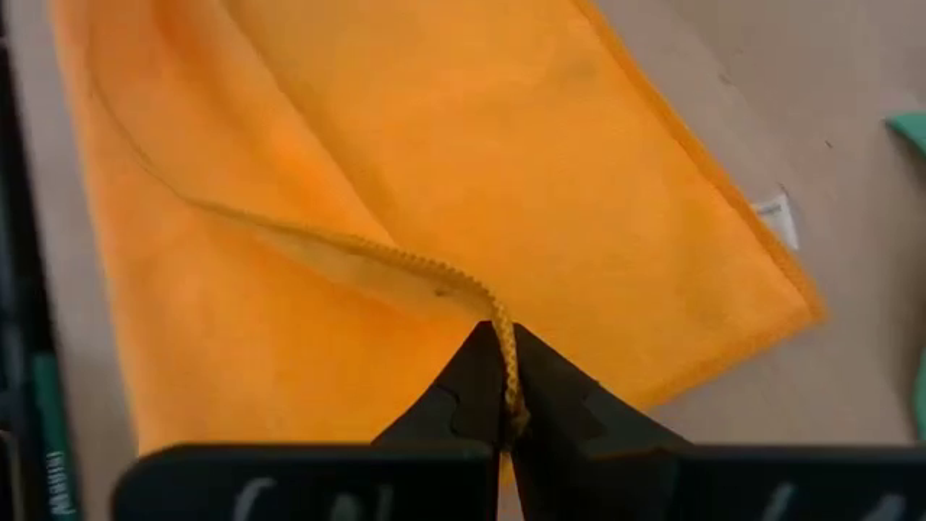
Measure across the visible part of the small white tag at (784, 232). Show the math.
Actual span ≈ 2.0 cm
Endpoints: (769, 198), (793, 251)
Apparent span = √((793 − 769)² + (251 − 198)²) = 58 px
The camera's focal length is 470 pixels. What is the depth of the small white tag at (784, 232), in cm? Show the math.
Distance = focal length × actual span ÷ apparent span = 470 × 2.0 ÷ 58 = 16.2 cm
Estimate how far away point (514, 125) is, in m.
0.183
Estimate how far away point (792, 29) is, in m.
0.181
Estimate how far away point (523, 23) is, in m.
0.197
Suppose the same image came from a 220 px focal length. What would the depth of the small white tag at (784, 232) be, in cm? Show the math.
Distance = focal length × actual span ÷ apparent span = 220 × 2.0 ÷ 58 = 7.6 cm
